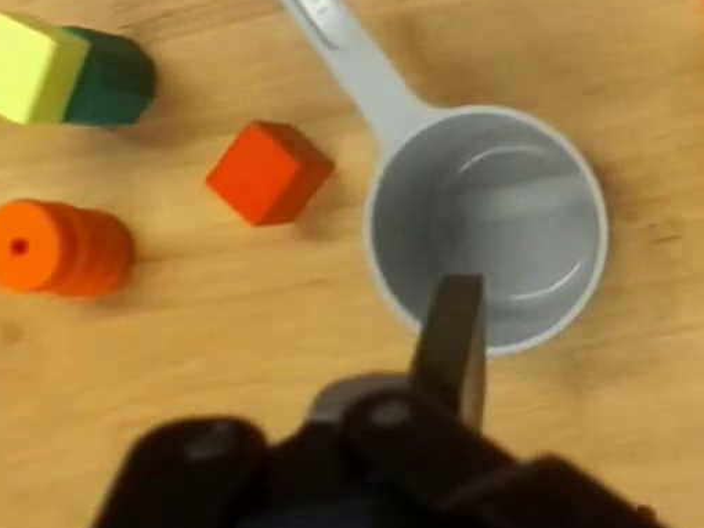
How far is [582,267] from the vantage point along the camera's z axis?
390 millimetres

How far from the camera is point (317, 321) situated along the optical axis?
43.7cm

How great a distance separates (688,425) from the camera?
0.384 meters

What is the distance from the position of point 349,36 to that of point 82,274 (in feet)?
0.506

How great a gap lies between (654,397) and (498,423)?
0.064 metres

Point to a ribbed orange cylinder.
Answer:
[75, 252]

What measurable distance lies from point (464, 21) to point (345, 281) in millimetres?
118

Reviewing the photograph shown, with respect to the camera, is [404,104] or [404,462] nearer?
[404,462]

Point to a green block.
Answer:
(116, 80)

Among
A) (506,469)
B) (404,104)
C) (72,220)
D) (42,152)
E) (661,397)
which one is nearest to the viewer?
(506,469)

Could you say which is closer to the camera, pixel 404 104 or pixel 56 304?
pixel 404 104

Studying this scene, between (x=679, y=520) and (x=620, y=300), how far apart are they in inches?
3.53

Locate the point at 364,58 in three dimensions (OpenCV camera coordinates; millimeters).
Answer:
(5, -72, 358)

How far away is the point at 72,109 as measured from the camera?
423 millimetres

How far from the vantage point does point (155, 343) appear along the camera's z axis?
464mm

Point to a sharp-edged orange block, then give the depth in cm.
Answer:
(263, 176), 40.3 cm

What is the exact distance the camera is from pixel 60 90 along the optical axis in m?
0.412

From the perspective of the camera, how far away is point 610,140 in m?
0.386

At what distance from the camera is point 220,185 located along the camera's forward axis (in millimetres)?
410

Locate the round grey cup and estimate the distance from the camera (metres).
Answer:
(512,216), 0.400 metres

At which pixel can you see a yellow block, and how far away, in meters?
(15, 67), 0.398 meters

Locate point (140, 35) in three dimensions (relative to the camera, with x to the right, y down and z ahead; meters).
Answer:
(-0.087, -0.098, 0.454)
